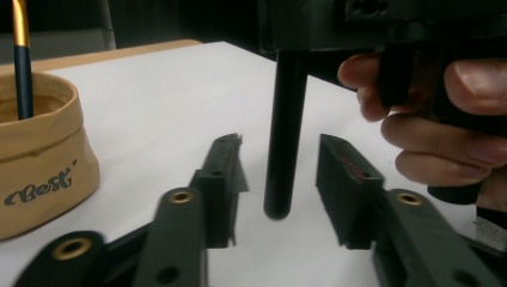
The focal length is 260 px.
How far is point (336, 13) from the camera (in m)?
0.08
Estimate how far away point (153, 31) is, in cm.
209.4
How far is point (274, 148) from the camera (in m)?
0.09
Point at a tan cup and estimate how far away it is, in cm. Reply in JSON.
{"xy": [49, 177], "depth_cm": 15.4}
